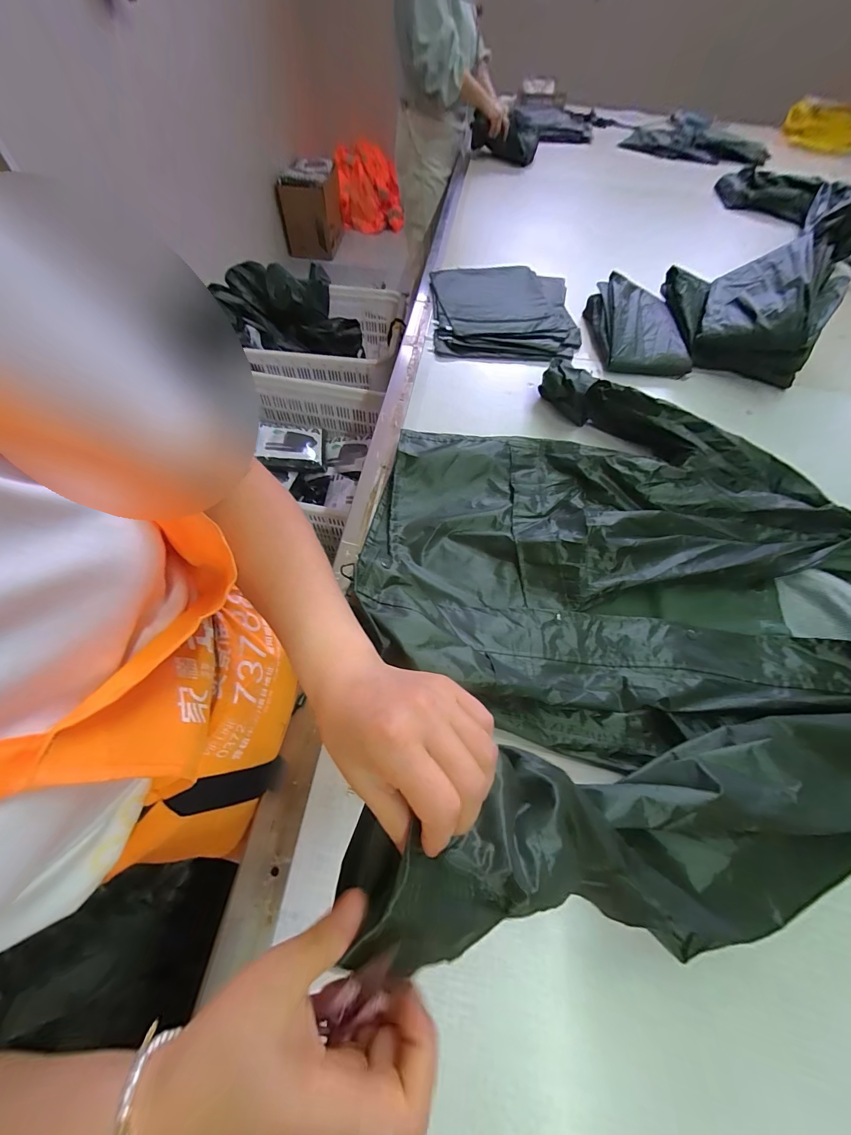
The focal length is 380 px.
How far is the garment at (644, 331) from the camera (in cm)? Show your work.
Edges: (597, 285), (691, 371)
Actual span ≈ 28.8 cm
Span in the image = √((691 - 597)² + (371 - 285)²) = 127 px
Distance = focal length × actual span / span in the image = 380 × 28.8 / 127 = 86.2 cm
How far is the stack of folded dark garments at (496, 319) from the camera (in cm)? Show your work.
Edges: (432, 335), (581, 335)
Actual span ≈ 35.8 cm
Span in the image = 581 - 432 = 149 px
Distance = focal length × actual span / span in the image = 380 × 35.8 / 149 = 91.3 cm
